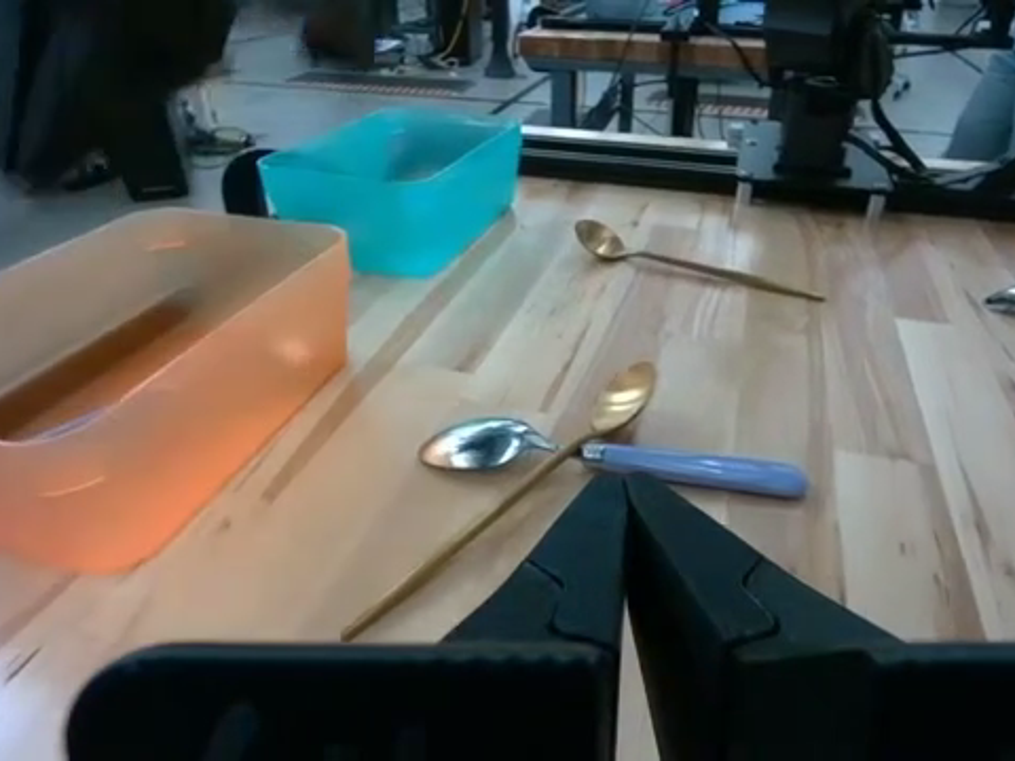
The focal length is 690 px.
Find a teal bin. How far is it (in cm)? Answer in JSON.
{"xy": [383, 161], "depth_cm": 57.6}
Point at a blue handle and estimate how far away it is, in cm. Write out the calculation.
Pixel: (736, 474)
Opposite edges: (584, 452), (806, 483)
Apparent span = sqrt((806 - 584)^2 + (483 - 452)^2) = 224 px
Real span ≈ 9.3 cm
Distance from the camera = focal length * real span / apparent span = 690 * 9.3 / 224 = 28.6 cm
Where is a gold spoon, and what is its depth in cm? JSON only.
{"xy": [629, 392], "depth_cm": 34.3}
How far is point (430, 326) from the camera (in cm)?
39.9
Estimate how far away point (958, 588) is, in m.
0.244
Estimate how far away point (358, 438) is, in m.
0.312
